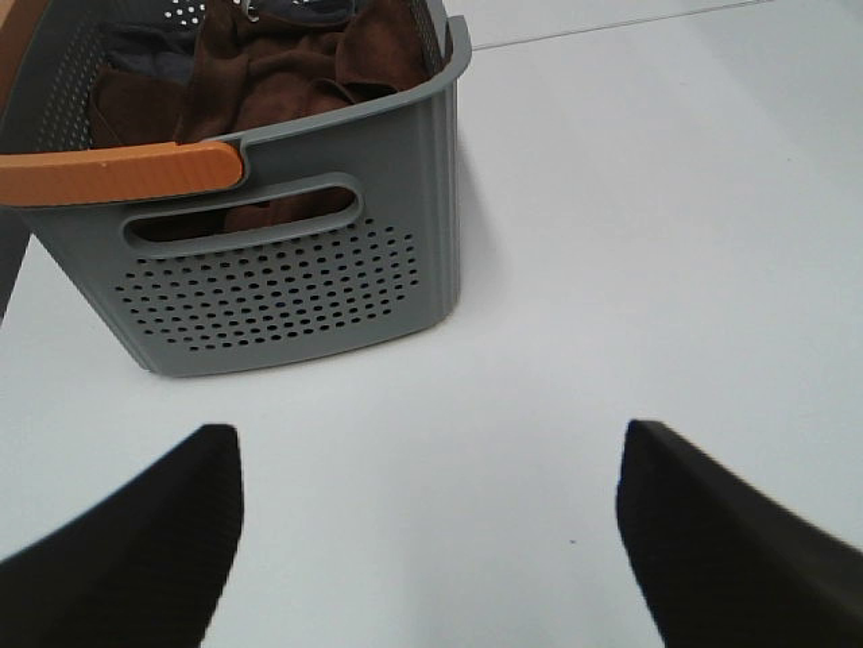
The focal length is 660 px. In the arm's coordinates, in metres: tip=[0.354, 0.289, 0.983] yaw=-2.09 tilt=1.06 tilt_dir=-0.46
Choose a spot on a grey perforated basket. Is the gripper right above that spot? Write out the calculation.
Grey perforated basket: at (298, 284)
Going straight down, the gripper lands: below the image
Gap right in the image ≈ -0.087 m
Gap up in the image ≈ 0.198 m
Image right, in the arm's axes = (cos(yaw), sin(yaw)) = (cos(-2.09), sin(-2.09)) = (-0.496, -0.868)
Image up, in the arm's axes = (-sin(yaw), cos(yaw)) = (0.868, -0.496)
Move = gap right · image right + gap up · image up = -0.087 · (-0.496, -0.868) + 0.198 · (0.868, -0.496) = (0.215, -0.023) m
Goal = tip + move = (0.354, 0.289) + (0.215, -0.023) = (0.569, 0.266) m
Length of the move = √(0.215² + (-0.023)²) = 0.216 m
Lined up (within 0.02 m)? 0.216 ≥ 0.02, so no
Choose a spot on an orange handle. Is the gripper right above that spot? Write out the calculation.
Orange handle: at (123, 170)
Going straight down, the gripper lands: below the image
Gap right in the image ≈ -0.142 m
Gap up in the image ≈ 0.182 m
Image right, in the arm's axes = (cos(yaw), sin(yaw)) = (cos(-2.09), sin(-2.09)) = (-0.496, -0.868)
Image up, in the arm's axes = (-sin(yaw), cos(yaw)) = (0.868, -0.496)
Move = gap right · image right + gap up · image up = -0.142 · (-0.496, -0.868) + 0.182 · (0.868, -0.496) = (0.228, 0.033) m
Goal = tip + move = (0.354, 0.289) + (0.228, 0.033) = (0.582, 0.322) m
Length of the move = √(0.228² + 0.033²) = 0.230 m
Lined up (within 0.02 m)? 0.230 ≥ 0.02, so no
